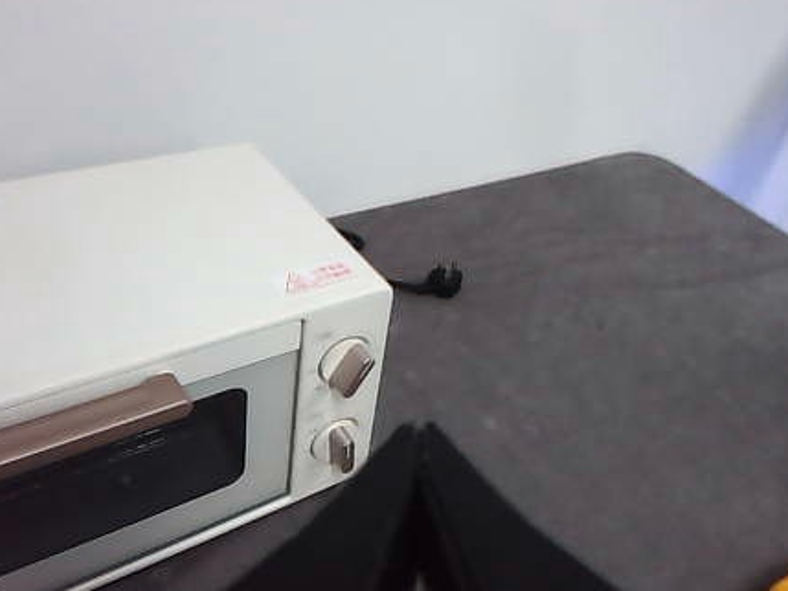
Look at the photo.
Which direction, left or right, aligns the end effector with the oven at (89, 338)? Return JSON. Answer: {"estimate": "left"}
i need the depth for the oven
(in millimeters) Return JSON. Answer: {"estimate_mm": 445}
